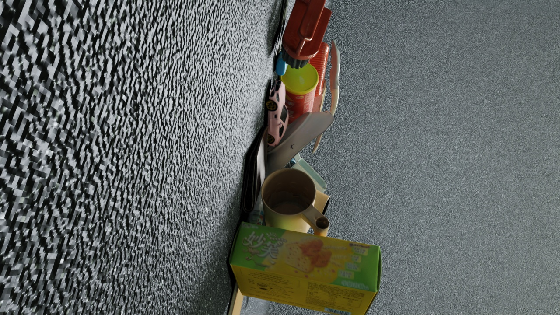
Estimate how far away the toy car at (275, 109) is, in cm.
66.8
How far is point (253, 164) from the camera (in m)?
0.61
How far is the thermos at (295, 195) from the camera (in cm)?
82.7
